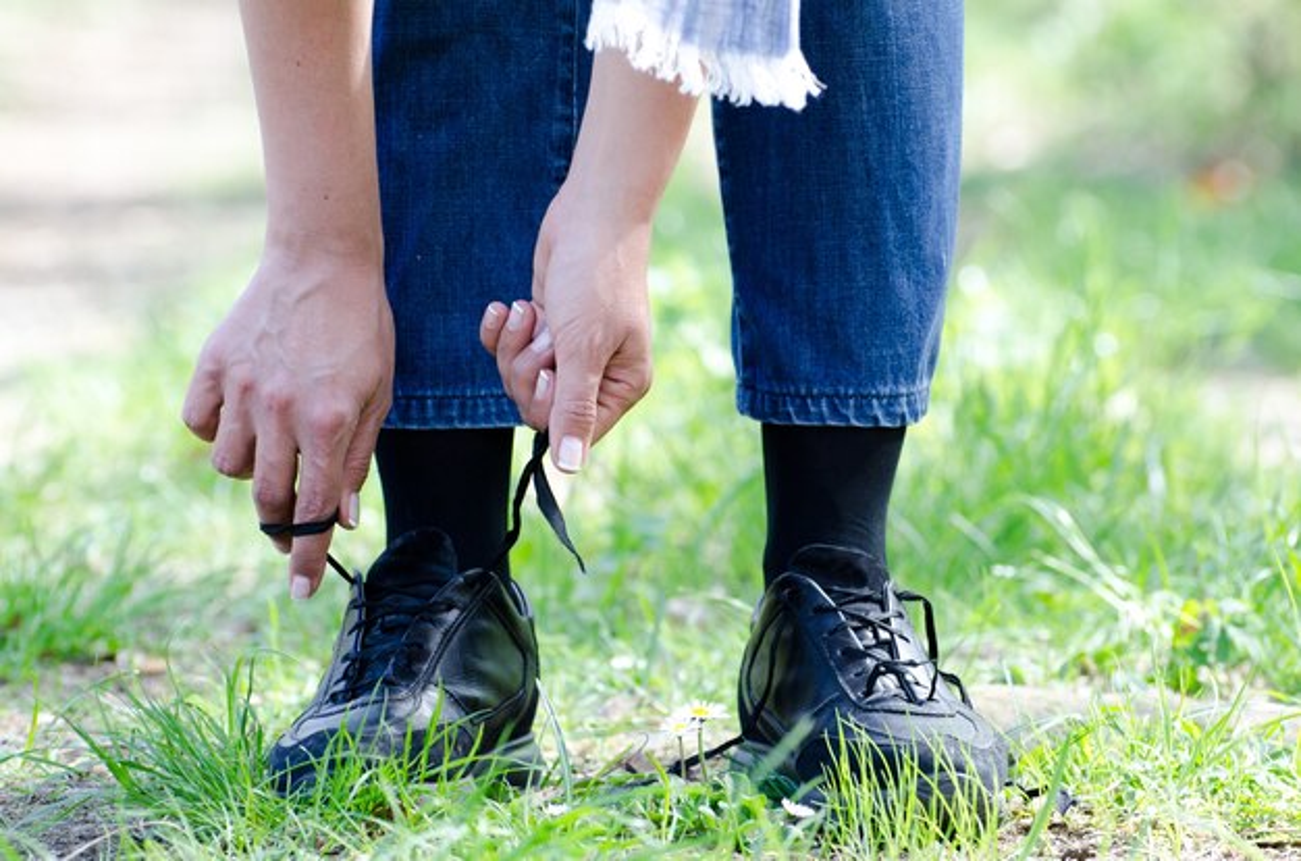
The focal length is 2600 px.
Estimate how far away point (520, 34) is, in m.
1.492
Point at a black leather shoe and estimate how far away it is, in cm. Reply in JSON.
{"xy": [859, 689], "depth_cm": 143.2}
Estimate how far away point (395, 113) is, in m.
1.503
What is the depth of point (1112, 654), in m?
1.654
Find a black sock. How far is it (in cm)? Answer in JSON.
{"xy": [826, 489], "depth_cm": 146.8}
